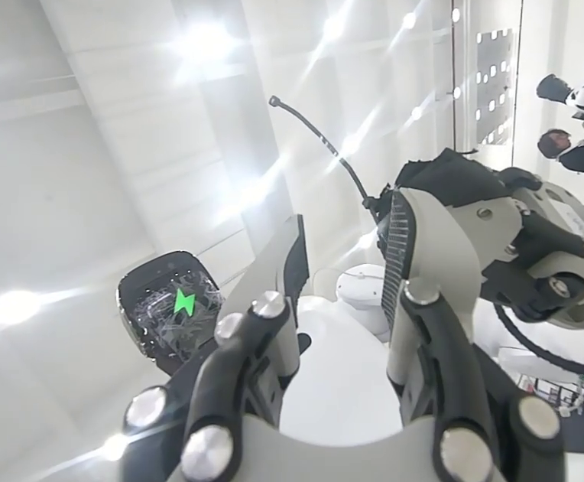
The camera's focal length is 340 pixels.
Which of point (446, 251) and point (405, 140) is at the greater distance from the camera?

point (405, 140)

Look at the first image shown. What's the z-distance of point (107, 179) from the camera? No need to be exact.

roughly 16 feet

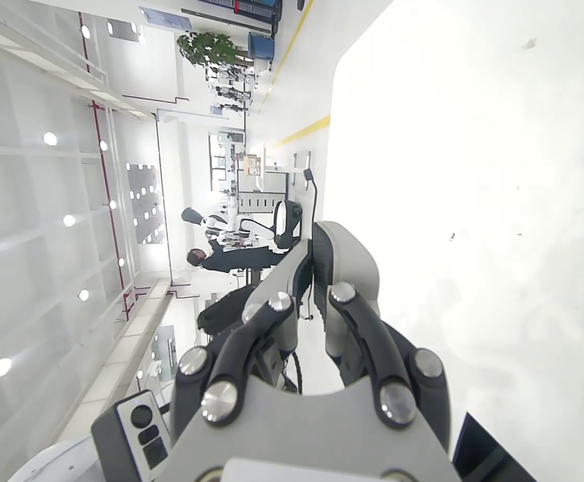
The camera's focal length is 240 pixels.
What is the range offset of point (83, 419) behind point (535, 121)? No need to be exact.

roughly 15 feet

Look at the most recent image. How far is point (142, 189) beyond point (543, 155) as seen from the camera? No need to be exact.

roughly 21 feet

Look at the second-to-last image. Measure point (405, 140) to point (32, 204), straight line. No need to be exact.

roughly 19 feet

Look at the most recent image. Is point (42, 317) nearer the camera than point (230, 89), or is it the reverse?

point (42, 317)

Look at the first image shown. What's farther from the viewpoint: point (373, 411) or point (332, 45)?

point (332, 45)

